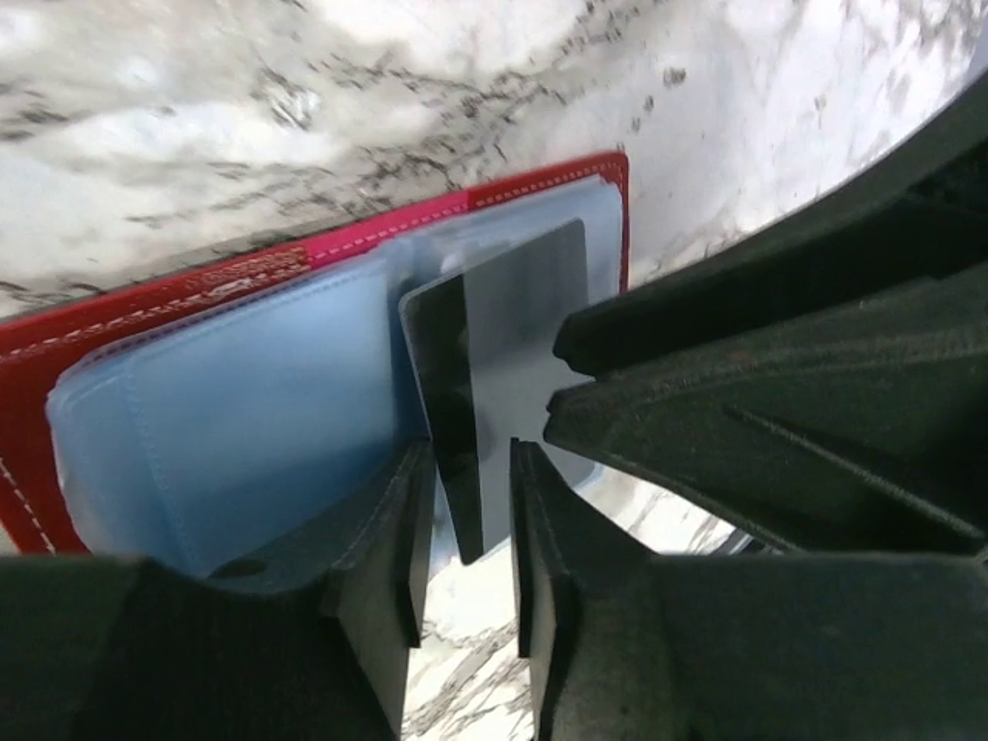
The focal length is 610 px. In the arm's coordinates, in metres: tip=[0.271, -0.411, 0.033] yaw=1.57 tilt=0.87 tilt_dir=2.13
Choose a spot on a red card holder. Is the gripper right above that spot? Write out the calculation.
Red card holder: pixel (47, 343)
Where the gripper would land: (465, 451)
Error right in the image ≈ -0.073 m
Error up in the image ≈ 0.048 m
Image right, in the arm's axes = (cos(yaw), sin(yaw)) = (cos(1.57), sin(1.57)) = (0.001, 1.000)
Image up, in the arm's axes = (-sin(yaw), cos(yaw)) = (-1.000, 0.001)
Move = error right × image right + error up × image up = -0.073 × (0.001, 1.000) + 0.048 × (-1.000, 0.001) = (-0.048, -0.073) m
Goal = tip + move = (0.271, -0.411) + (-0.048, -0.073) = (0.223, -0.484) m
Length of the move = √((-0.048)² + (-0.073)²) = 0.087 m
Lined up (within 0.02 m)? 0.087 ≥ 0.02, so no
